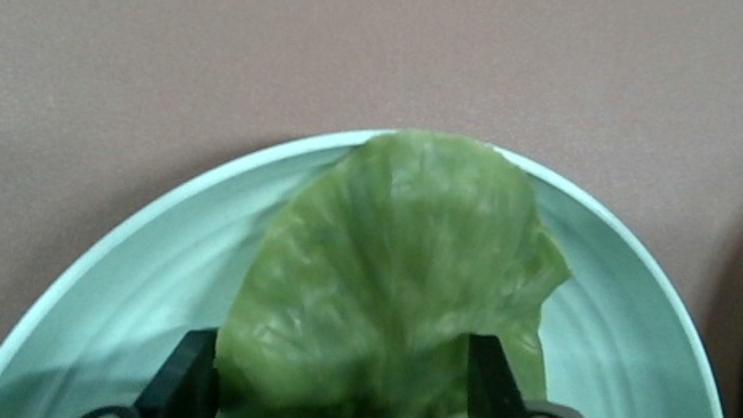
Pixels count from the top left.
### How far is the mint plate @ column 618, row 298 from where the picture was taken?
Around 17.1 cm

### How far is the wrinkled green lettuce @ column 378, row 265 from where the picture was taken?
Around 14.0 cm

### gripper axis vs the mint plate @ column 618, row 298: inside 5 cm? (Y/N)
N

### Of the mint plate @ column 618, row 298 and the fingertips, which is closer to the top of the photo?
The mint plate @ column 618, row 298

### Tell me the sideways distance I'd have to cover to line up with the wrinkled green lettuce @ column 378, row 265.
Right 0.9 cm

